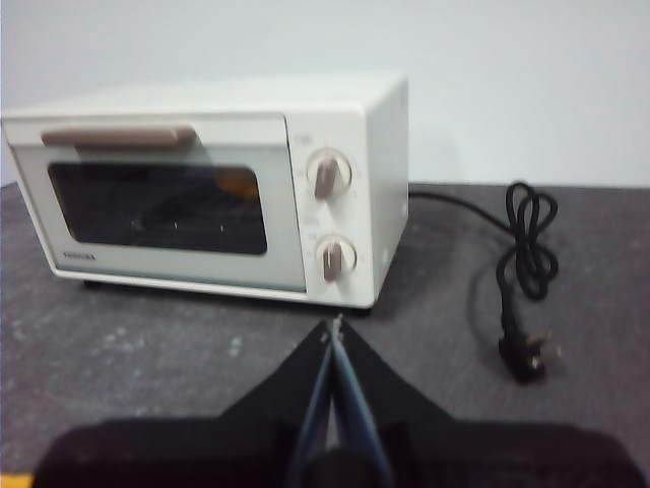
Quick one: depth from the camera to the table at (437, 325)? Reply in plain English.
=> Approximately 42.6 cm.
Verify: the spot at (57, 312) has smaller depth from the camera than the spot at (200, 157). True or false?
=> false
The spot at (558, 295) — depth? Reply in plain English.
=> 45.9 cm.
